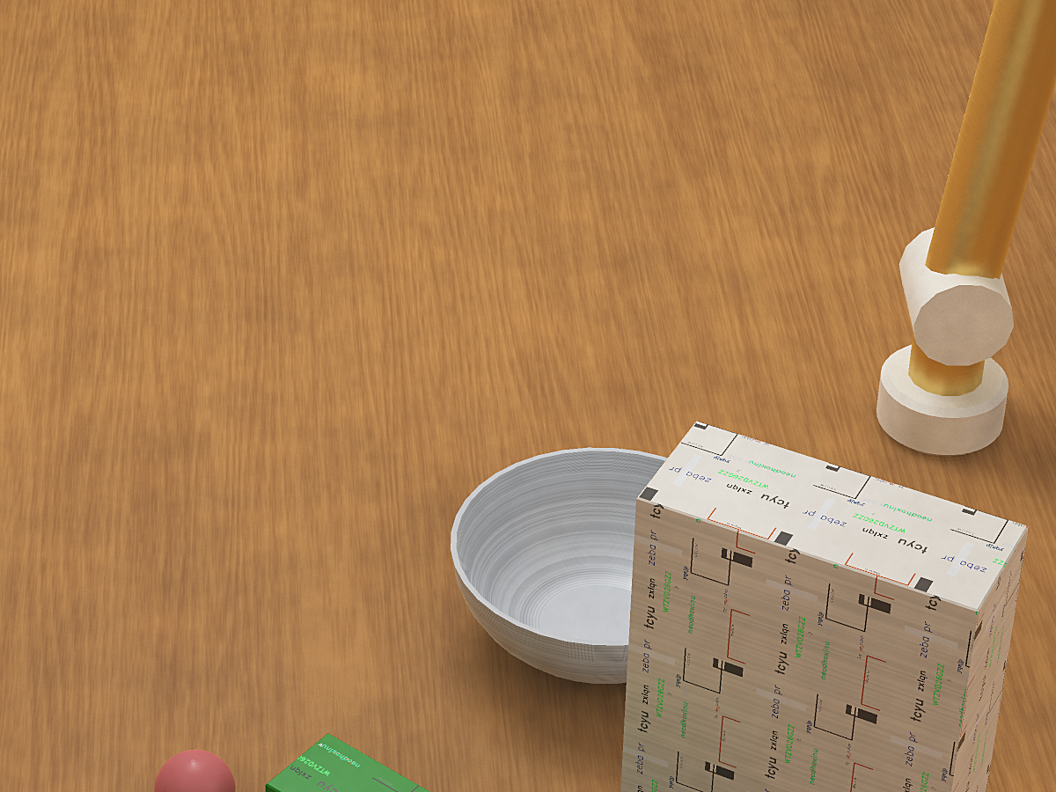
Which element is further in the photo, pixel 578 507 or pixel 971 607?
pixel 578 507

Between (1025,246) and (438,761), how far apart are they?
0.602 m

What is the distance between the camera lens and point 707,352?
1.762 m

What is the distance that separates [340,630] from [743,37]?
2.264 feet

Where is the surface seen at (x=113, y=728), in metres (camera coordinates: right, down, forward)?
(-0.213, 0.171, 1.489)

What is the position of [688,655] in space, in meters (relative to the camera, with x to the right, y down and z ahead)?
(0.074, 0.119, 1.331)

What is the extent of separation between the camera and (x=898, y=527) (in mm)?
1280

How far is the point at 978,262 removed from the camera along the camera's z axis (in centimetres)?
161.7

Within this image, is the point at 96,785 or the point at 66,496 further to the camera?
the point at 66,496

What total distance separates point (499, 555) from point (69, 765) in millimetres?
259

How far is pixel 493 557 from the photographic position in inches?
61.61

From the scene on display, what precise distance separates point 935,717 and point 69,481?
583 mm

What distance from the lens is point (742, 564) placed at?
50.60 inches

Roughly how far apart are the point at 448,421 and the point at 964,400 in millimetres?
300

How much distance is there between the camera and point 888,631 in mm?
1266

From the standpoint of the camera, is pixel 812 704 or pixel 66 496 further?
pixel 66 496

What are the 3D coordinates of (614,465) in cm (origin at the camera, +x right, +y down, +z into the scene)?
(4.7, 3.8, 158.7)

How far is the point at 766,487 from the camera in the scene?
130.1 cm

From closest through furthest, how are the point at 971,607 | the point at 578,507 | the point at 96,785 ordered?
the point at 971,607 < the point at 96,785 < the point at 578,507

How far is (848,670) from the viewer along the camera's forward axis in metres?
1.290

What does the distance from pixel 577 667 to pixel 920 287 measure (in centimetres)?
32.3

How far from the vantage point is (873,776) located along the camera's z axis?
131.8 centimetres

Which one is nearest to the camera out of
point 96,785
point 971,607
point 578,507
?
point 971,607
